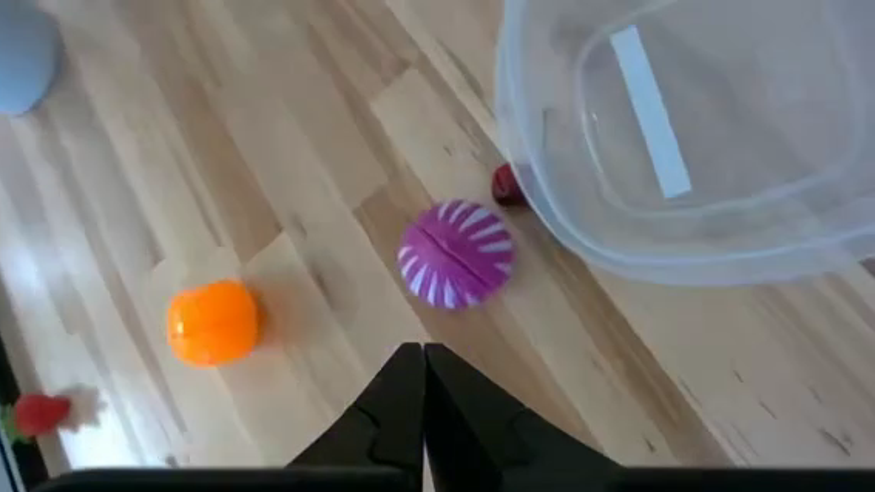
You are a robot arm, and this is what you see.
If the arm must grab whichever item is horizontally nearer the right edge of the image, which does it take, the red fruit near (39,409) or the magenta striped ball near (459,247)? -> The magenta striped ball.
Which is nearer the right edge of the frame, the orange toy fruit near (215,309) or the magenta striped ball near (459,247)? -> The magenta striped ball.
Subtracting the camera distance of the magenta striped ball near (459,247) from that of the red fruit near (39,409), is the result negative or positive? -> Positive.
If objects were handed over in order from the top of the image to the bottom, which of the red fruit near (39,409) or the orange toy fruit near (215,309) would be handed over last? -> The red fruit.
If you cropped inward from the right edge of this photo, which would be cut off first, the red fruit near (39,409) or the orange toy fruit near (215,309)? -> The orange toy fruit.
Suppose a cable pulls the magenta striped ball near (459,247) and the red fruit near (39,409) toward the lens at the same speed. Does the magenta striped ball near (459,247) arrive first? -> Yes.
